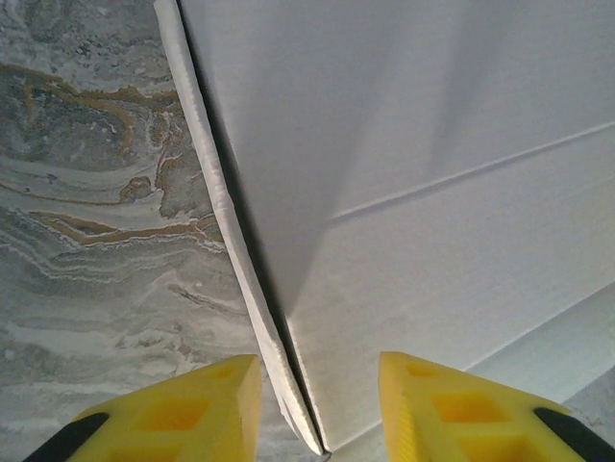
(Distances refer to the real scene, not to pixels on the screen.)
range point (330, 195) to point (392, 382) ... 7.2 centimetres
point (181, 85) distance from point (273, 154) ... 3.6 centimetres
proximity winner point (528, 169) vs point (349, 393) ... point (349, 393)
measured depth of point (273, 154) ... 12.6 centimetres
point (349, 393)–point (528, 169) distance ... 13.0 centimetres
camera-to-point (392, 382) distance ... 7.7 centimetres
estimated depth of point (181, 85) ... 11.9 centimetres
